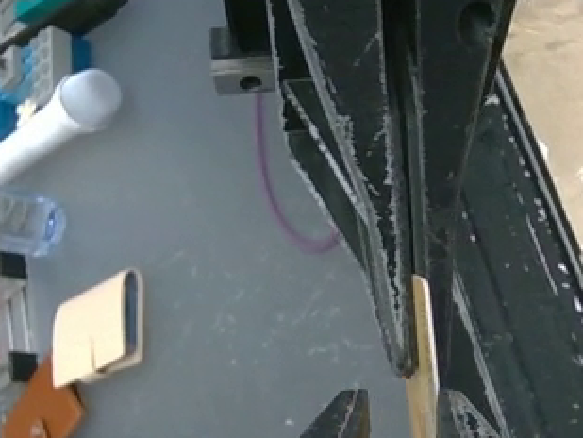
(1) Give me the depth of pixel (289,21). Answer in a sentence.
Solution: The depth of pixel (289,21) is 17.8cm.
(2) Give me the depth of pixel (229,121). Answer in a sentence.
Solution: The depth of pixel (229,121) is 58.0cm.
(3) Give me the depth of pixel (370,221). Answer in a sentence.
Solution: The depth of pixel (370,221) is 16.5cm.
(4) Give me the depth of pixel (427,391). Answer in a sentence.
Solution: The depth of pixel (427,391) is 17.1cm.
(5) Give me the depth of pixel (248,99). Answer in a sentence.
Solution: The depth of pixel (248,99) is 57.0cm.
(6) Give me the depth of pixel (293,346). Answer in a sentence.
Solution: The depth of pixel (293,346) is 48.7cm.
